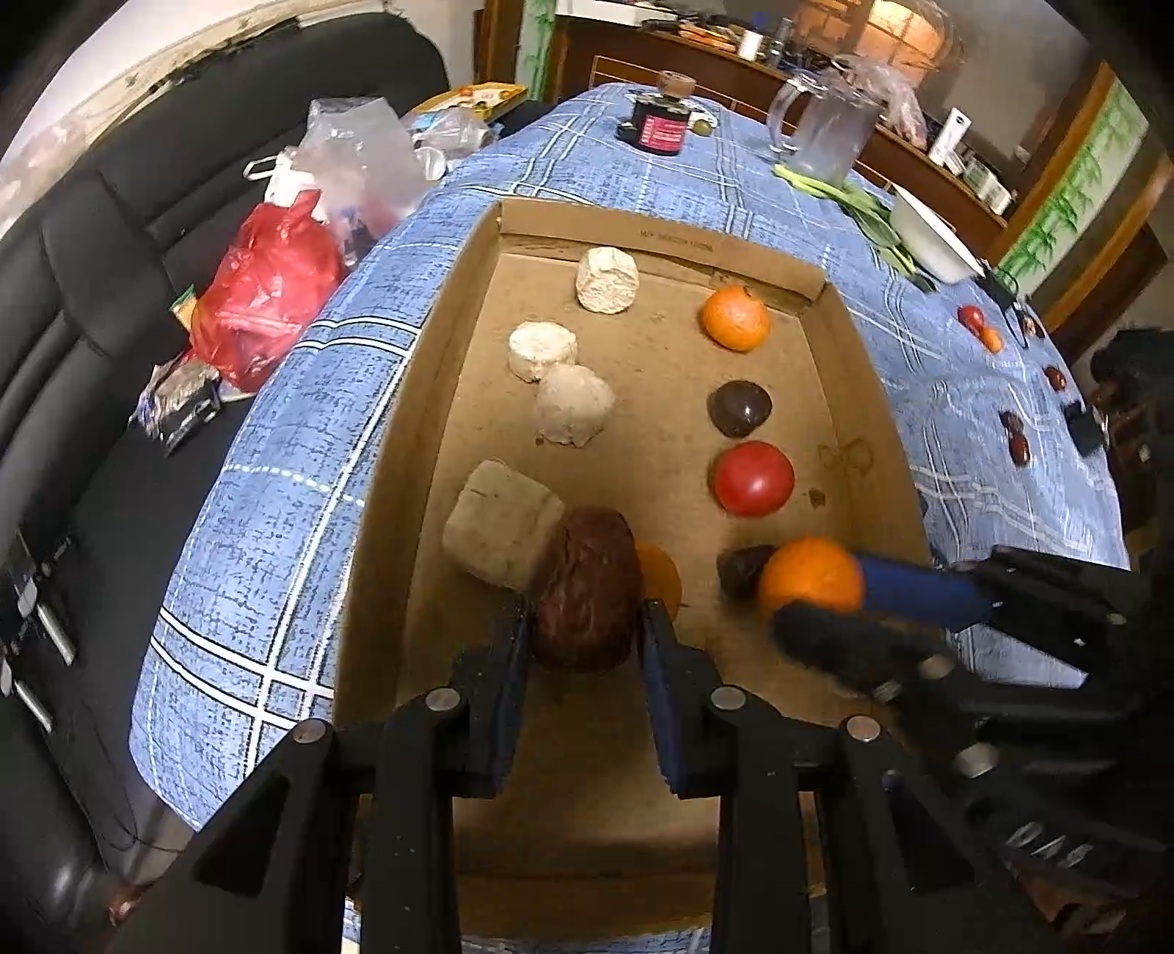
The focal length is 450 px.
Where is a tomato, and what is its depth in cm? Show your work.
Location: (752, 481)
Opposite edges: (737, 445), (768, 514)
Apparent span = sqrt((768 - 737)^2 + (514 - 445)^2) = 76 px
Actual span: about 2.8 cm
Distance from the camera = focal length * actual span / apparent span = 450 * 2.8 / 76 = 16.6 cm
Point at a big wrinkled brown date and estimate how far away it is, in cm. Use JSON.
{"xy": [585, 591], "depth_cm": 10.7}
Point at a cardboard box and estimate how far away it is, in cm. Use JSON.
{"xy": [585, 849], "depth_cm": 11.2}
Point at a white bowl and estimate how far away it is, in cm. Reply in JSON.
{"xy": [923, 230], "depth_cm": 31.5}
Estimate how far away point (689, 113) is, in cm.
31.0
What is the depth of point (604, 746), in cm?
12.9
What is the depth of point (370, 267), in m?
0.208
